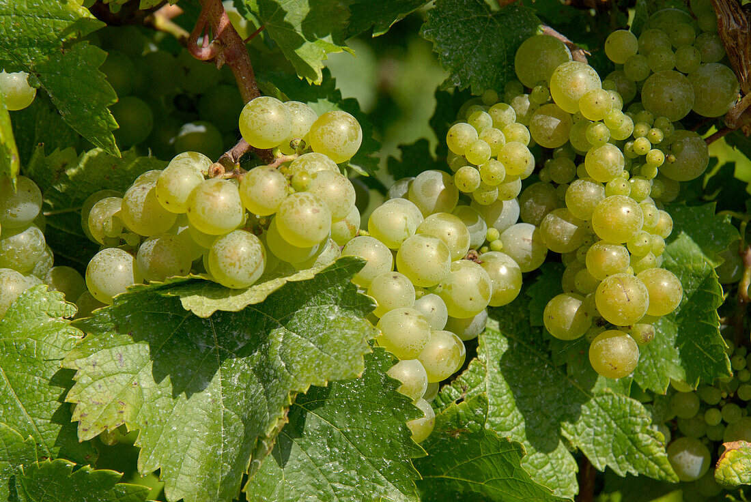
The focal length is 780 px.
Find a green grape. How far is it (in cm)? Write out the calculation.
Pixel: (180, 180)
Edge pixels: (163, 207), (199, 153)
Apparent size = sqrt((199 - 163)^2 + (207 - 153)^2) = 65 px
Actual size ≈ 1.5 cm
Depth = focal length * actual size / apparent size = 780 * 1.5 / 65 = 18.0 cm
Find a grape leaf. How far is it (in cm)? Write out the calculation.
Pixel: (556, 407)
Edge pixels: (479, 351), (675, 479)
Apparent size = sqrt((675 - 479)^2 + (479 - 351)^2) = 234 px
Actual size ≈ 7.3 cm
Depth = focal length * actual size / apparent size = 780 * 7.3 / 234 = 24.3 cm
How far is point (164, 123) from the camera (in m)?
0.253
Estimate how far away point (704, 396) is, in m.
0.252
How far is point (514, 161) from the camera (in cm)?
22.2
